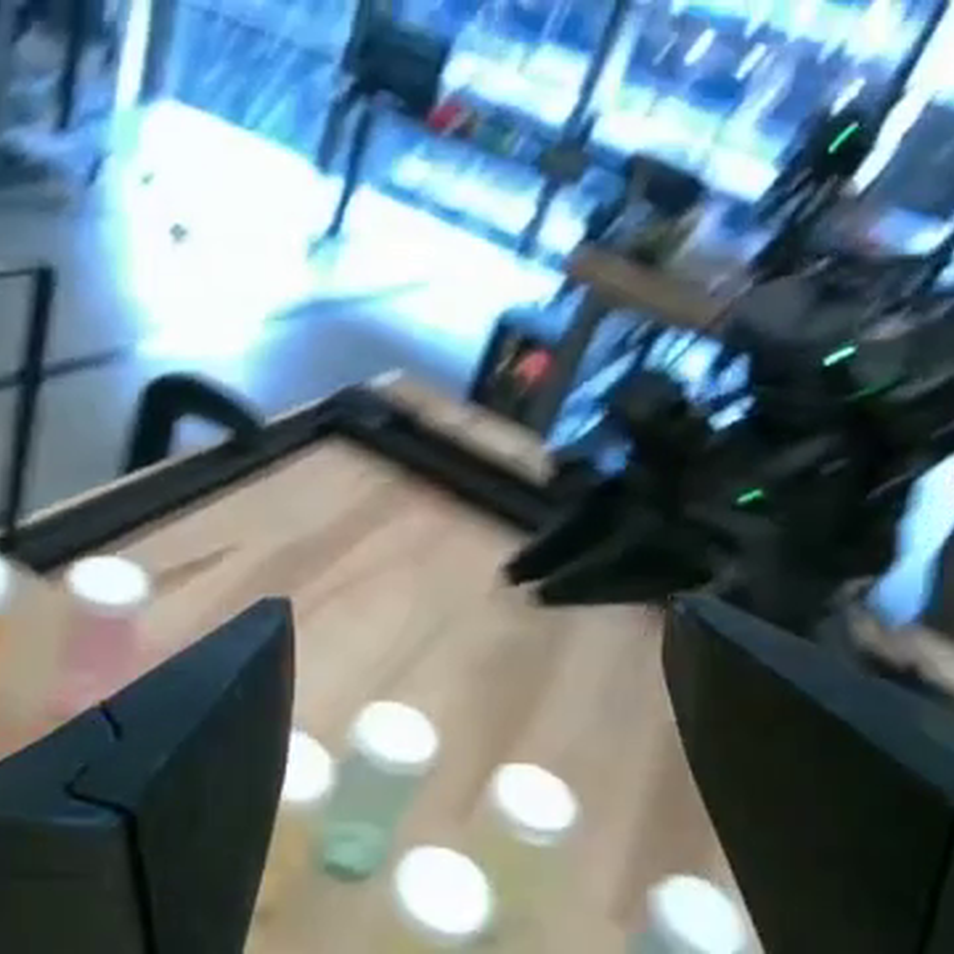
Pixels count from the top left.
- the small pink bottle horizontal offset from tool tip: 11 cm left.
- the small pink bottle forward distance from tips along the gripper's axis: 17 cm.
